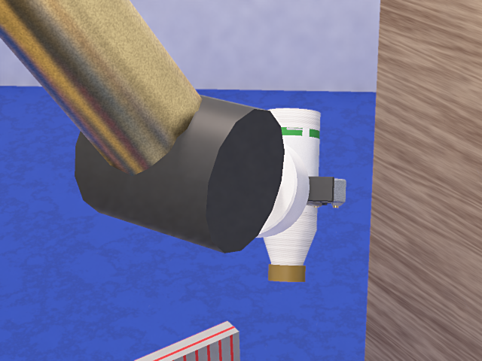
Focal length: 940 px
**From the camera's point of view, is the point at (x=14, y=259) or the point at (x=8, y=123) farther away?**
the point at (x=8, y=123)

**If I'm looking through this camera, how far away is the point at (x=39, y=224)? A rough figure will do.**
3.0 m

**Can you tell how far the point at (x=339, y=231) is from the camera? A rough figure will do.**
2.9 m

